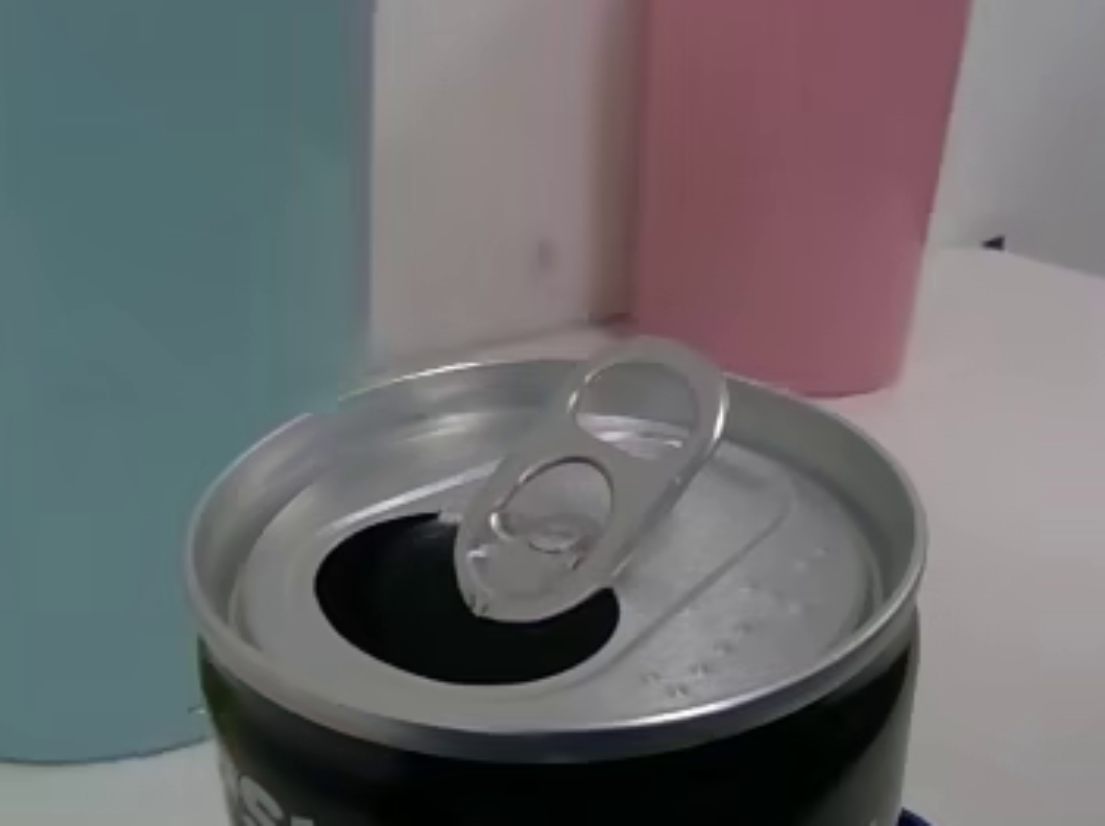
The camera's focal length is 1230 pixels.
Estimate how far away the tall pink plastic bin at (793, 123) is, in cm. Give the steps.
Actual size ≈ 14.4 cm
Edges: (644, 142), (937, 168)
Apparent size = √((937 - 644)² + (168 - 142)²) = 294 px
Distance from the camera = focal length × actual size / apparent size = 1230 × 14.4 / 294 = 60.2 cm
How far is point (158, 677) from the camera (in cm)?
32.5
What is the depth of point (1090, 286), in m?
0.854
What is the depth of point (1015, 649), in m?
0.409
